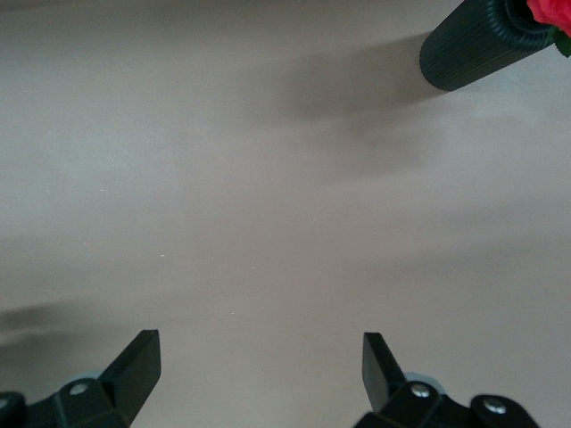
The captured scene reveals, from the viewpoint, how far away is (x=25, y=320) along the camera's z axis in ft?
1.934

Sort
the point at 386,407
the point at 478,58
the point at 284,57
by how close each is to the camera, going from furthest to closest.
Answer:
the point at 284,57 > the point at 478,58 > the point at 386,407

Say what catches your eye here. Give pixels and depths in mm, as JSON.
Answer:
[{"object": "black ribbed cylinder", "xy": [472, 45], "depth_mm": 395}]

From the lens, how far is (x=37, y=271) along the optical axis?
1.895ft

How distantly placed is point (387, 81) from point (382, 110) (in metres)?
0.044

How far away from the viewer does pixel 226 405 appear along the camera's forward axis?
0.610 m

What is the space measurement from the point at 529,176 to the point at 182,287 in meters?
0.598

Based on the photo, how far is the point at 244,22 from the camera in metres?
0.523

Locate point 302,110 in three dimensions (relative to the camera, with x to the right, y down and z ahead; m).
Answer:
(0.024, -0.165, 0.540)

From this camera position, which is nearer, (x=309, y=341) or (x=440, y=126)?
(x=440, y=126)

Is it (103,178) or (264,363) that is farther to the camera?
(264,363)

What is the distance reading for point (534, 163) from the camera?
0.550m

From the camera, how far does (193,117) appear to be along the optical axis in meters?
0.542

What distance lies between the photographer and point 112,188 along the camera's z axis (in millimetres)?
558

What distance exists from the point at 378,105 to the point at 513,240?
31.6 cm

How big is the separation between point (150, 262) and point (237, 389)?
0.270 metres

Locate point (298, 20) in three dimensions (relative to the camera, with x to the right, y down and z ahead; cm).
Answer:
(1.6, -29.6, 52.2)

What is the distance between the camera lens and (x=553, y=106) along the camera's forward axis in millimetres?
538
